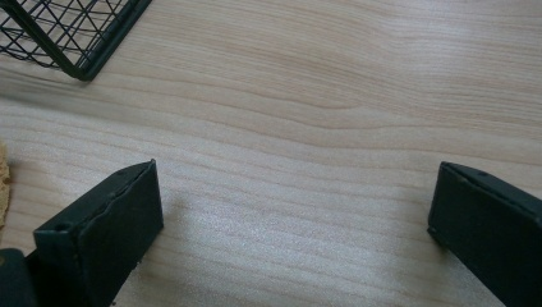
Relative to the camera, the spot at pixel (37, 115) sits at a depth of 4.6 inches.
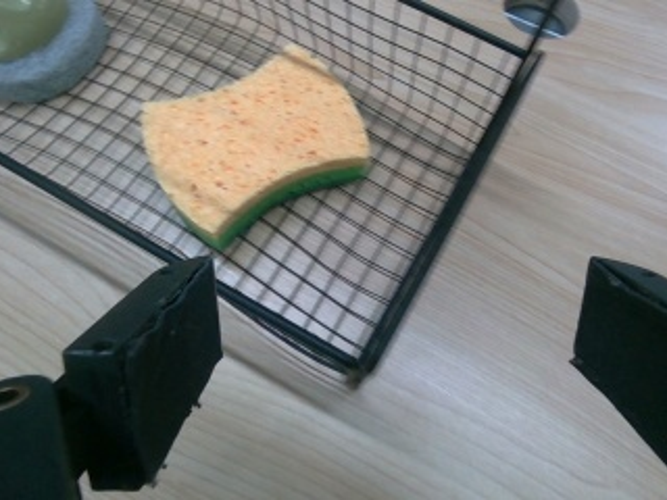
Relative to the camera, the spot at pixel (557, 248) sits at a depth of 8.8 inches.
